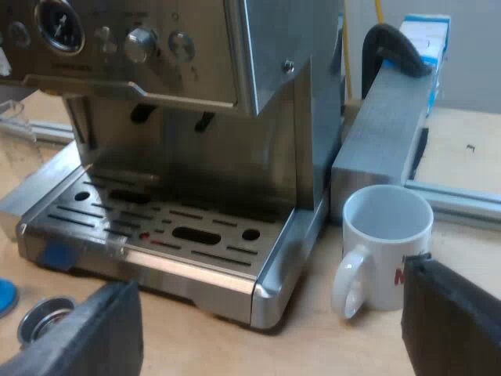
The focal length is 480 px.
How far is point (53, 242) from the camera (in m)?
0.525
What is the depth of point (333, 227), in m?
0.576
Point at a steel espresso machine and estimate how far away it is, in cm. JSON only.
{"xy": [202, 103], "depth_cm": 35.0}
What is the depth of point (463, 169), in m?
0.639
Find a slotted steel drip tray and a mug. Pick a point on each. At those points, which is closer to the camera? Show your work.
Slotted steel drip tray: pixel (106, 209), depth ≈ 54.9 cm
Mug: pixel (387, 218), depth ≈ 48.8 cm
Depths: 48.8 < 54.9
Answer: mug
